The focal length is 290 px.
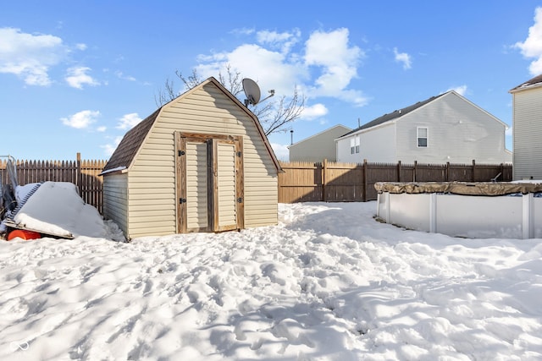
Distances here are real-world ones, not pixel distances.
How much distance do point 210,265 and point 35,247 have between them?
171 inches

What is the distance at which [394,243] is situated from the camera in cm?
579

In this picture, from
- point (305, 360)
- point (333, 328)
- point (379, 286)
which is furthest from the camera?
point (379, 286)

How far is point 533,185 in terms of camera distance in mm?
5703

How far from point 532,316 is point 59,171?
1351 centimetres

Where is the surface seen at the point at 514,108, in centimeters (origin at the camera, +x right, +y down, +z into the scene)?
(1406, -416, 1650)

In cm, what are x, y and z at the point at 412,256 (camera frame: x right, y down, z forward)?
(244, 132, 495)

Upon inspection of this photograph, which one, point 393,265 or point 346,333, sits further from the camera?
point 393,265

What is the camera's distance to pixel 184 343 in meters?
2.71

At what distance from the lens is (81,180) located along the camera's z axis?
11.1 meters

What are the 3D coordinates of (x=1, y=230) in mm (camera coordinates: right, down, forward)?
(-6727, 1246, 7125)

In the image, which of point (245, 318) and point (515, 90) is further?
point (515, 90)

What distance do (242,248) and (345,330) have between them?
3.30 meters

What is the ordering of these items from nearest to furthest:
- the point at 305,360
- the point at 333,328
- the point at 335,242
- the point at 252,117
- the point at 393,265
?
the point at 305,360
the point at 333,328
the point at 393,265
the point at 335,242
the point at 252,117

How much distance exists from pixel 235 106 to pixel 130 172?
3.31m

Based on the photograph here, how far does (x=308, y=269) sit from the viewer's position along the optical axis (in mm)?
4551

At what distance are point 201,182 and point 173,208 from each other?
0.99 meters

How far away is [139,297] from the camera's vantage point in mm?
3670

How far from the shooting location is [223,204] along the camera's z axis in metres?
7.91

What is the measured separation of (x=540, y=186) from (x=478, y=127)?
17823 millimetres

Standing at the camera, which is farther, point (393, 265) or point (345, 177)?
point (345, 177)

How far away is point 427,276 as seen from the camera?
13.5 feet

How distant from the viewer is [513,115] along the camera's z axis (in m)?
16.6
